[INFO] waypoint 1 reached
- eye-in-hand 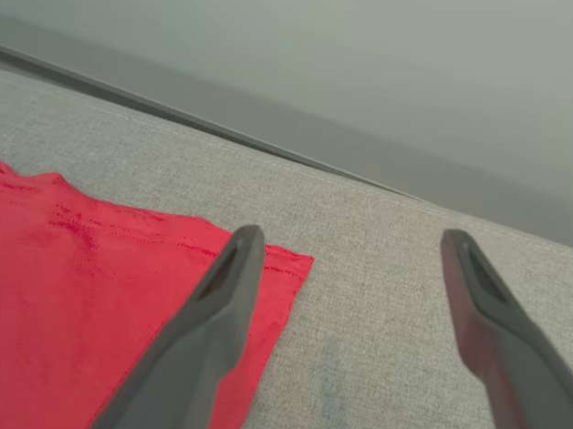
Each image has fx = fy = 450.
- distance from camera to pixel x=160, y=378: 7 cm
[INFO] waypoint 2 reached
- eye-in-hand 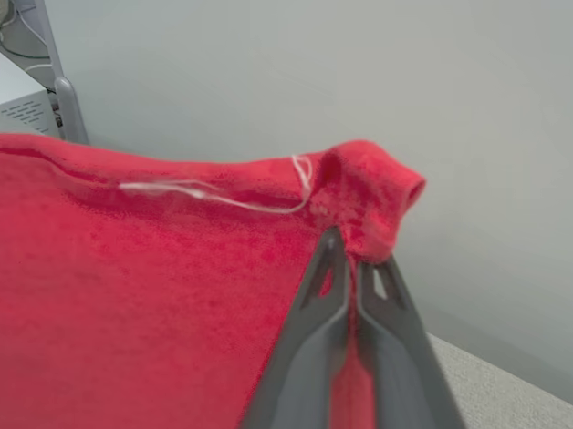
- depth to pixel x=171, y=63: 64 cm
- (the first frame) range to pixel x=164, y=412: 6 cm
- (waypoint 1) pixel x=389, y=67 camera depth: 41 cm
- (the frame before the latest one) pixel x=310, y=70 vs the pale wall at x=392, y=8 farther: pixel x=310, y=70
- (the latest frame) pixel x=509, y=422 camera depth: 35 cm
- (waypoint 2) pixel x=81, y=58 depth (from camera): 78 cm
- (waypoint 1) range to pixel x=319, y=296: 28 cm
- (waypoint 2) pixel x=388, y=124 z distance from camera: 48 cm
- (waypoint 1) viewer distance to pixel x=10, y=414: 24 cm
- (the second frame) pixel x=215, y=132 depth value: 67 cm
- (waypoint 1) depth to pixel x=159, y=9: 47 cm
